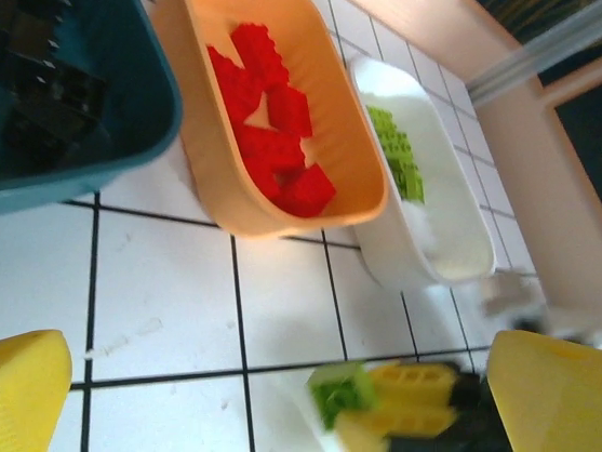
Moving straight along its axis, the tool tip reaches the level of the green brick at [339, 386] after 10.0 cm.
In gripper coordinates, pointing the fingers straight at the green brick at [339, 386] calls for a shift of 3.7 cm right and 13.3 cm down.
